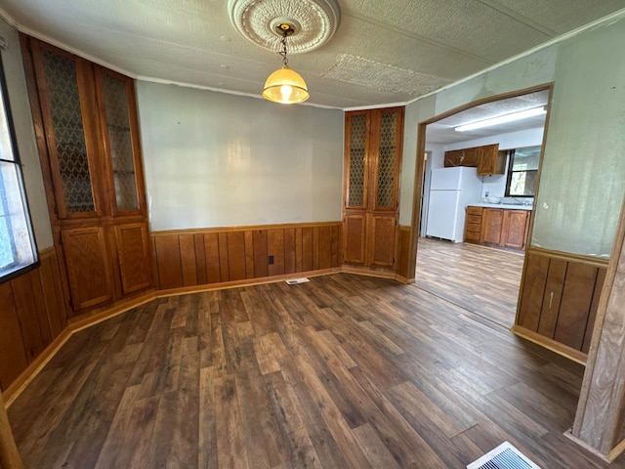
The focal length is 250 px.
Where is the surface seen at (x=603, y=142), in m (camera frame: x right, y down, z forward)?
(2.10, -0.67, 1.83)

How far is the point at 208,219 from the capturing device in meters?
3.32

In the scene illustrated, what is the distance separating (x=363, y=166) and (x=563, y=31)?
2.32 meters

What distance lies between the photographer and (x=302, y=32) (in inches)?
72.9

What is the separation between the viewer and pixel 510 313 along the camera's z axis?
8.99 ft

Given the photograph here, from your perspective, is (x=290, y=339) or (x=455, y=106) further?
(x=455, y=106)

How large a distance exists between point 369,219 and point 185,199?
261 cm

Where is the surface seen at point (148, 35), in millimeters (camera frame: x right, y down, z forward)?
(-1309, -1590, 2025)

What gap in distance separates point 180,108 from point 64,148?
1215 millimetres

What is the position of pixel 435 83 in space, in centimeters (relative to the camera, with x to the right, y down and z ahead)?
(139, -171, 287)

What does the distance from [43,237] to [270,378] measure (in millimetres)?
2173

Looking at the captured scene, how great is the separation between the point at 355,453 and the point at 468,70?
333 cm

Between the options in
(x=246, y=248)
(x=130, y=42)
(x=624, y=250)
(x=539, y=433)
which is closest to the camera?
(x=624, y=250)

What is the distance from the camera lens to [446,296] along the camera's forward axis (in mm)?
3205

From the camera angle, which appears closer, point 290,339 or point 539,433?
point 539,433

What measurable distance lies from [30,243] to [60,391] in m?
1.11

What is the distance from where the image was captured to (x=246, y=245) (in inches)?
140

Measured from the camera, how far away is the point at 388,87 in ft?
9.79

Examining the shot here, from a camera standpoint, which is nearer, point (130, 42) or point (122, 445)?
point (122, 445)

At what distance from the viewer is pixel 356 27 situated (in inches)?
75.0

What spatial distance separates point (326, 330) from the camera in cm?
241

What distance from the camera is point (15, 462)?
1073 millimetres

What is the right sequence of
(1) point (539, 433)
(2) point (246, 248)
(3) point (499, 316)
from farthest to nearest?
1. (2) point (246, 248)
2. (3) point (499, 316)
3. (1) point (539, 433)
